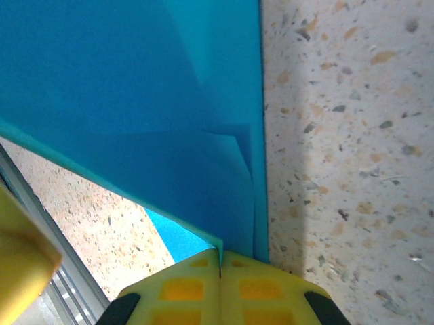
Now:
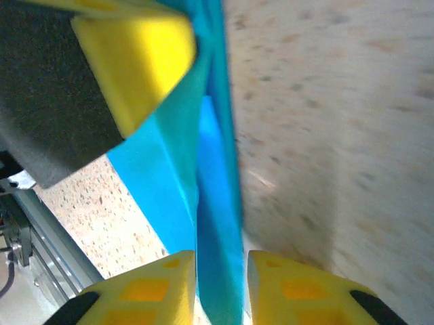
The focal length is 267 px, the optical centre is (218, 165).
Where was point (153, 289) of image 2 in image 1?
on the gripper
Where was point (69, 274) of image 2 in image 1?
[73, 289]
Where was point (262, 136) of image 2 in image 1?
[326, 182]
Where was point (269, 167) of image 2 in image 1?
[332, 222]
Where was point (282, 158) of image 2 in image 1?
[353, 214]
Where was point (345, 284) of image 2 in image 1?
on the gripper
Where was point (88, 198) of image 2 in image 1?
[95, 216]
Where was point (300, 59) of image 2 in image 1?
[394, 88]
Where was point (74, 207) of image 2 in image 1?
[79, 222]
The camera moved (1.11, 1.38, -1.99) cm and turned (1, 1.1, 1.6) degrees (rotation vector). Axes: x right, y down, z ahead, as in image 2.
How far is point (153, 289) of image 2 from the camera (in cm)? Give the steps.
Same point in image 1: it moves with the camera, so can't triangulate
Depth ≈ 6.8 cm
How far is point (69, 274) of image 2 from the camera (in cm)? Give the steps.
Same point in image 1: (73, 289)
Lens distortion: small
Without the rotation = (73, 289) rotated by (-1, -1.1, -1.6) degrees = (69, 300)
Parallax in y = 300 − 274 = 26 px
Pixels from centre = 300 − 165 = 135 px
Depth = (focal length × move down − pixels from centre × move ahead) / parallax = (267 × 1.38 − 135 × (-1.99)) / 26 = (368.46 − (-268.65)) / 26 = 637.11 / 26 = 24.5 cm
